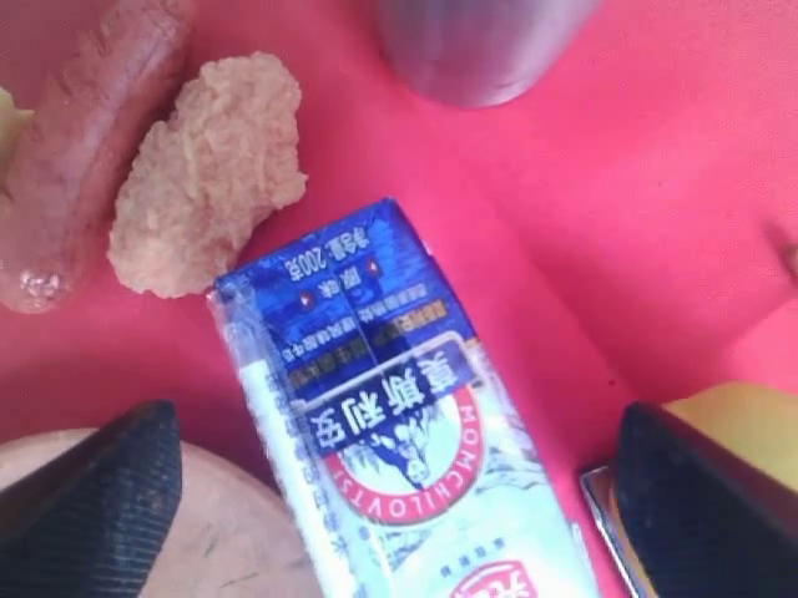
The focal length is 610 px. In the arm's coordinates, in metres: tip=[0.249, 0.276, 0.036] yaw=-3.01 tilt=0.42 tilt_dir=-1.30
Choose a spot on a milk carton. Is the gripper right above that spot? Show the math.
Milk carton: at (375, 399)
Where the gripper would land: (405, 443)
Gap right in the picture ≈ -0.006 m
Gap up in the picture ≈ 0.009 m
Picture right, in the arm's axes = (cos(yaw), sin(yaw)) = (cos(-3.01), sin(-3.01)) = (-0.991, -0.131)
Picture up, in the arm's axes = (-sin(yaw), cos(yaw)) = (0.131, -0.991)
Move = gap right × picture right + gap up × picture up = -0.006 × (-0.991, -0.131) + 0.009 × (0.131, -0.991) = (0.007, -0.008) m
Target = tip + move = (0.249, 0.276) + (0.007, -0.008) = (0.256, 0.268) m
Length of the move = √(0.007² + (-0.008)²) = 0.011 m
Lined up (within 0.02 m)? 0.011 < 0.02, so yes
